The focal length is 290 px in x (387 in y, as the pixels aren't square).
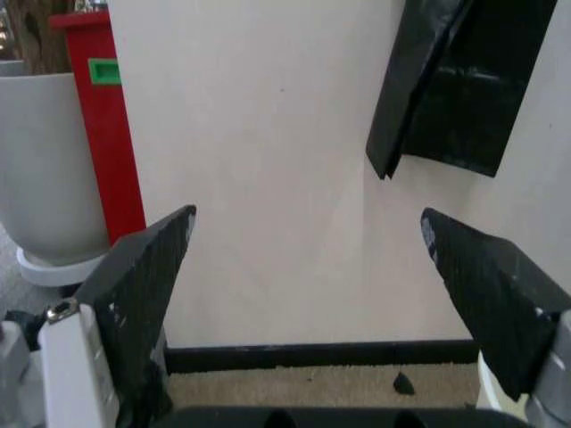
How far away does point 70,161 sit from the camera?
0.718 meters

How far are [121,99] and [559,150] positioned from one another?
88.0cm

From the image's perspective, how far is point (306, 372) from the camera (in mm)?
681

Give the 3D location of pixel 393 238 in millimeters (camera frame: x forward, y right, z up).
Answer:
(596, 230, -37)

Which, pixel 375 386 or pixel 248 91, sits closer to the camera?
pixel 248 91

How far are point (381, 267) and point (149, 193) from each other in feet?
1.618

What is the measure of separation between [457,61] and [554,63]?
201 millimetres

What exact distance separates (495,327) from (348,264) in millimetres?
533

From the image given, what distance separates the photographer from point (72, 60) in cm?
61.3

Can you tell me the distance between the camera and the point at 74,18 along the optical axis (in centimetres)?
56.1

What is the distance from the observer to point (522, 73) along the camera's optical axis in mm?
429

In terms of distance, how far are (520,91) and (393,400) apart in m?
0.504

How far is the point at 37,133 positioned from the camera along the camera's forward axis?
0.671 m

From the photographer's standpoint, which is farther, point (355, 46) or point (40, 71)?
point (40, 71)

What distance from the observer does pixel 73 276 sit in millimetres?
847

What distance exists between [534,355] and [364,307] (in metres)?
0.600

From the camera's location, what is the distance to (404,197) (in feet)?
1.863

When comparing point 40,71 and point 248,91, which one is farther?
point 40,71

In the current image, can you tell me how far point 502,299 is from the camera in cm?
8.5

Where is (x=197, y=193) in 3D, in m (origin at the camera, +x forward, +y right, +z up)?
(0.560, -0.167, 0.030)

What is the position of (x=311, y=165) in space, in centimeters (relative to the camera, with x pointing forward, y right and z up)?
(54.3, 5.4, 7.0)

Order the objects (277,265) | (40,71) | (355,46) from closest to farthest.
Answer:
(355,46)
(277,265)
(40,71)

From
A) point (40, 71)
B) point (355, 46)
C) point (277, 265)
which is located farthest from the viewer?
point (40, 71)
